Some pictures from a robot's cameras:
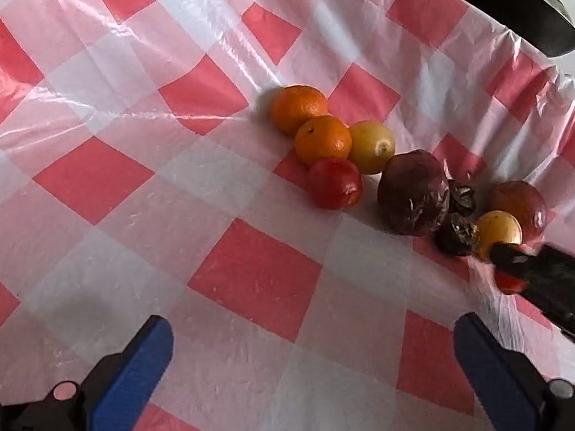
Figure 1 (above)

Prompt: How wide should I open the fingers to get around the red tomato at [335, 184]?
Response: ~3.7 cm.

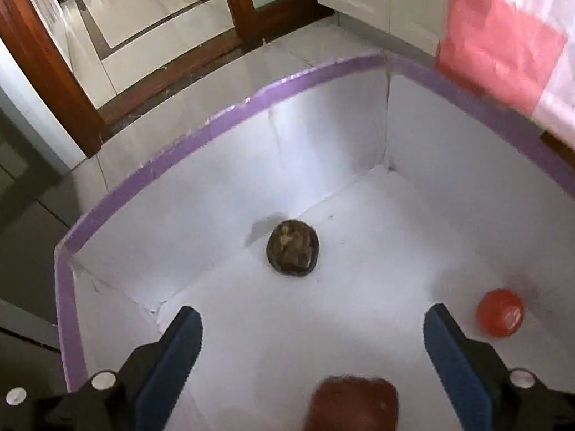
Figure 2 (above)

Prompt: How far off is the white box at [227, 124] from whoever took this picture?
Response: ~19.1 cm.

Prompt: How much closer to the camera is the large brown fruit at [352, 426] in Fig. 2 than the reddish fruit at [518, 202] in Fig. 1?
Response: 11.5 cm.

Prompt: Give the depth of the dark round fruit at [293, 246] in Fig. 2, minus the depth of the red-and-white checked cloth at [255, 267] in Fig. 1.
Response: 6.9 cm.

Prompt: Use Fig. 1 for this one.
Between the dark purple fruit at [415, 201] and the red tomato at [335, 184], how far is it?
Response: ~5.5 cm.

